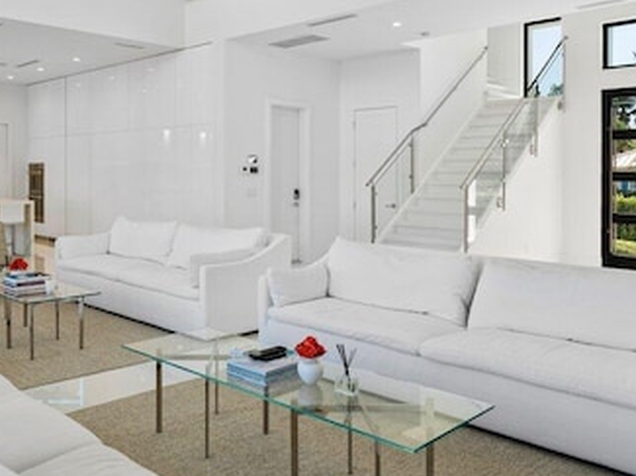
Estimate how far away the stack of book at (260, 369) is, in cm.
321.1
